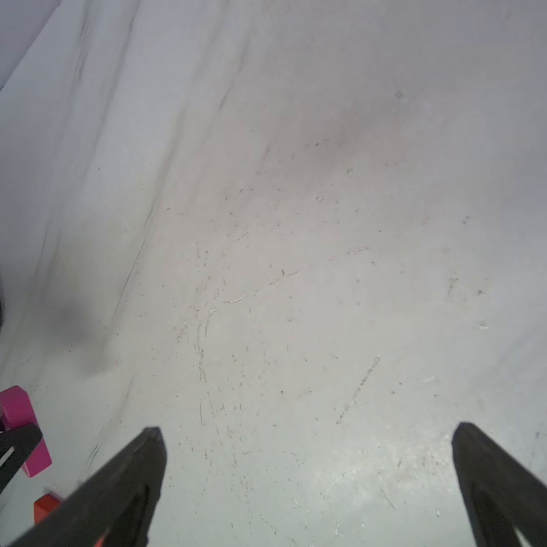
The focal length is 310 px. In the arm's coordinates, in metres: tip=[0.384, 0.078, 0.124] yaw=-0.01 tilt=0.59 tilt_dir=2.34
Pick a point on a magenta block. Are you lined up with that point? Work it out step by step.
Magenta block: at (12, 399)
Spot straight below the gripper: (381, 345)
Gap right in the picture ≈ -0.256 m
Gap up in the picture ≈ -0.051 m
Picture right, in the arm's axes = (cos(yaw), sin(yaw)) = (cos(-0.01), sin(-0.01)) = (1.000, -0.010)
Picture up, in the arm's axes = (-sin(yaw), cos(yaw)) = (0.010, 1.000)
Move = gap right × picture right + gap up × picture up = -0.256 × (1.000, -0.010) + (-0.051) × (0.010, 1.000) = (-0.257, -0.048) m
Target = tip + move = (0.384, 0.078) + (-0.257, -0.048) = (0.127, 0.030) m
Length of the move = √((-0.257)² + (-0.048)²) = 0.261 m
Lined up (within 0.02 m)? 0.261 ≥ 0.02, so no
